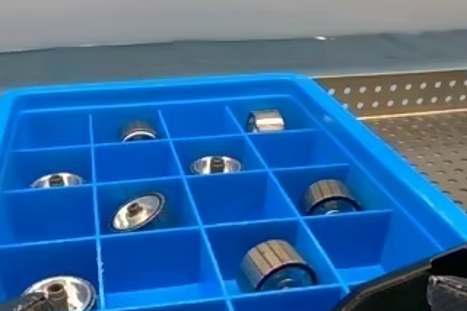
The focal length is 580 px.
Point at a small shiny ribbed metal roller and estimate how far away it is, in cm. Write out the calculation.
Pixel: (270, 266)
Opposite edges: (240, 268), (305, 261)
Size in the image = sqrt((305 - 240)^2 + (268 - 261)^2) = 65 px
Physical size ≈ 3.2 cm
Depth = focal length * physical size / size in the image = 580 * 3.2 / 65 = 28.6 cm
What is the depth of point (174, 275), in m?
0.29
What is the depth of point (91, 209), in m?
0.33
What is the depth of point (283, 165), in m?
0.39
